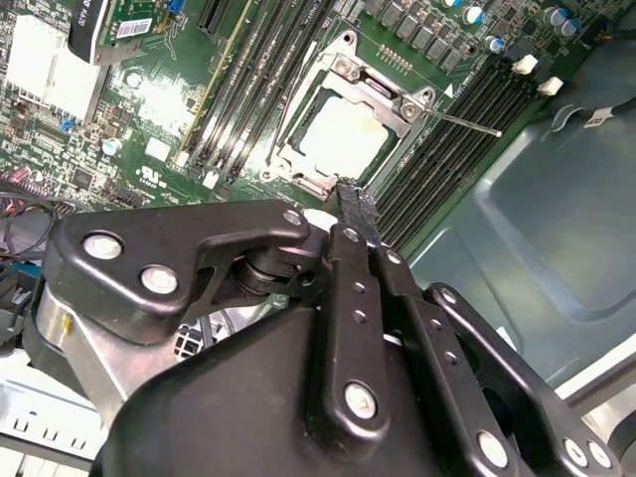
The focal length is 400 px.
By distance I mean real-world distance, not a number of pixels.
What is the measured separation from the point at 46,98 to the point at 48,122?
19mm

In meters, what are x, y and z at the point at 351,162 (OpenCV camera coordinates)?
(0.021, -0.045, 0.243)

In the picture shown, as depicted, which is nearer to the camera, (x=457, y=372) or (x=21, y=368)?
(x=457, y=372)

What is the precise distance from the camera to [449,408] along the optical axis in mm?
69

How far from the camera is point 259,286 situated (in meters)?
0.11

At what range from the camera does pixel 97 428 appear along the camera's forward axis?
0.26 m

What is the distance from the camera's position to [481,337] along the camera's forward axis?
10.5 cm

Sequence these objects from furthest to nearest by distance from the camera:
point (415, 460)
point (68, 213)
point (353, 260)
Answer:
point (68, 213) → point (353, 260) → point (415, 460)

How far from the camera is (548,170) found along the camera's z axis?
21.2cm

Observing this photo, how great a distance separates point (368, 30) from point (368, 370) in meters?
0.20

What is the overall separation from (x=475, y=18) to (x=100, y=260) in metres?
0.21

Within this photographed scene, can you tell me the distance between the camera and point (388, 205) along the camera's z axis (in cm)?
26.4

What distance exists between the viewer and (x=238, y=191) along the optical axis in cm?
26.2

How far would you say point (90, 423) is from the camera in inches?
10.27

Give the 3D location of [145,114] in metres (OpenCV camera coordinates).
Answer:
(-0.103, -0.073, 0.235)

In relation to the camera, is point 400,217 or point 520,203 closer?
point 520,203

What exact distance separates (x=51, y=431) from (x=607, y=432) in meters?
0.39

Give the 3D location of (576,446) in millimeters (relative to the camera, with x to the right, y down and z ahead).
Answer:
(53, 43, 79)

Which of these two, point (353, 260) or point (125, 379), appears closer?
point (125, 379)

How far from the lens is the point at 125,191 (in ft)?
0.86

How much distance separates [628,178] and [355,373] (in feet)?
0.56

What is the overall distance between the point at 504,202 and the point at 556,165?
34mm

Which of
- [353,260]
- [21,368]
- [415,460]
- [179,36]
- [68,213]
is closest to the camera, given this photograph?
[415,460]
